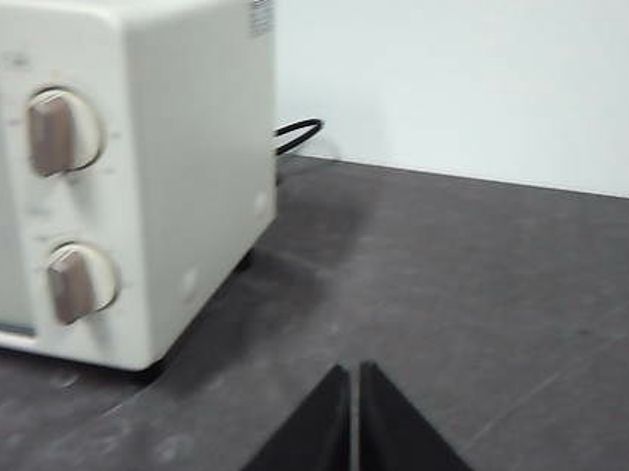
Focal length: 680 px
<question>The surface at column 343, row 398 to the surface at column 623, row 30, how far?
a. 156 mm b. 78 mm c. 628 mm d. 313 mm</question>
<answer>c. 628 mm</answer>
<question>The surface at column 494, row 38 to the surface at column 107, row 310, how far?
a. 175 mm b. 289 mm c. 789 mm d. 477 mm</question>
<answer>d. 477 mm</answer>
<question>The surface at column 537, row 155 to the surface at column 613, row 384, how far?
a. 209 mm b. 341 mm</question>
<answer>b. 341 mm</answer>
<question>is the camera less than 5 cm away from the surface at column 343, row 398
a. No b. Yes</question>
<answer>a. No</answer>
